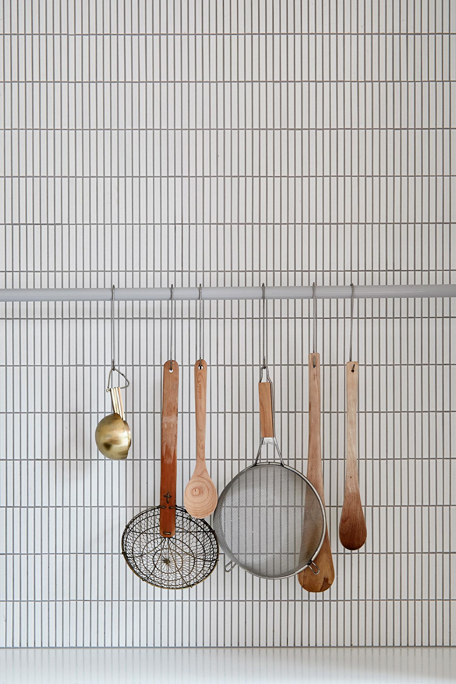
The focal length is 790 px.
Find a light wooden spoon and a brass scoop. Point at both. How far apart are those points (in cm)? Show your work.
Light wooden spoon: at (351, 492), depth ~ 130.4 cm
Brass scoop: at (114, 422), depth ~ 127.7 cm
Difference across the image ~ 40.6 cm
Depth difference = 130.4 - 127.7 = 2.7 cm
Distance = sqrt(difference across the image**2 + depth difference**2) = sqrt(40.6**2 + 2.7**2) = 40.7 cm
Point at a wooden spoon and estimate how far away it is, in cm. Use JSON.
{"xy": [316, 481], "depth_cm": 130.2}
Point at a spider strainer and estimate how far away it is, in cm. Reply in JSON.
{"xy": [169, 524], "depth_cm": 127.7}
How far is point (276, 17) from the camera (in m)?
1.347
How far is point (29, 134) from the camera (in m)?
1.353
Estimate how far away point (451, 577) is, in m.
1.356
